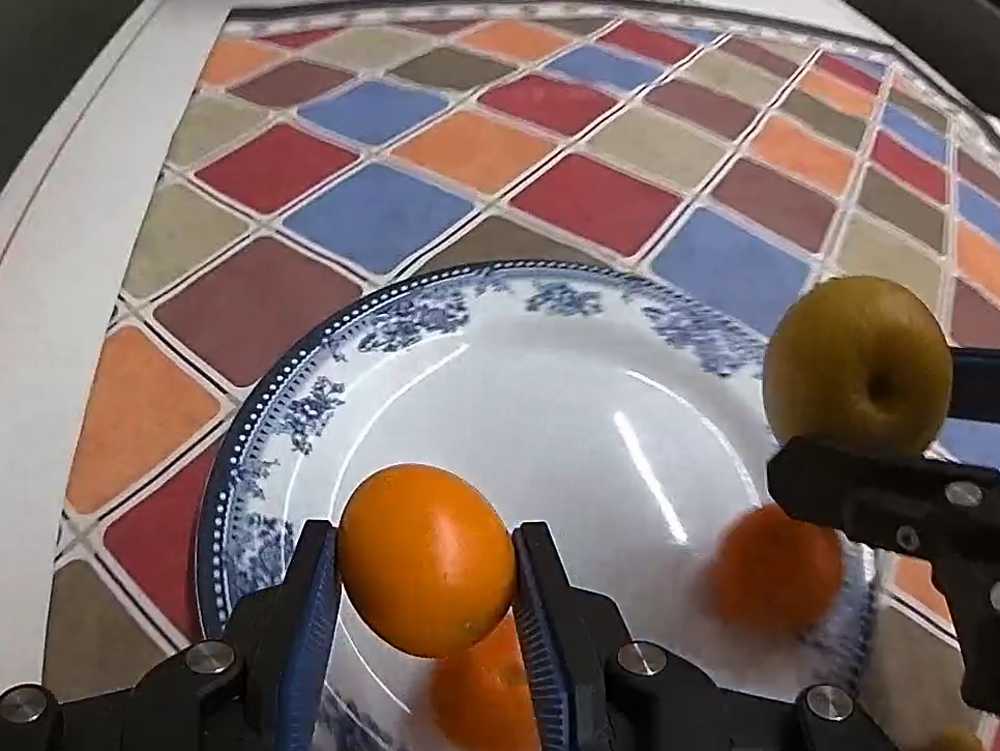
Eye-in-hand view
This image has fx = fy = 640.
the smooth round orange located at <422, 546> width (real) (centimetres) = 3.0
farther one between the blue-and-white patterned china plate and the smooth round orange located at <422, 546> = blue-and-white patterned china plate
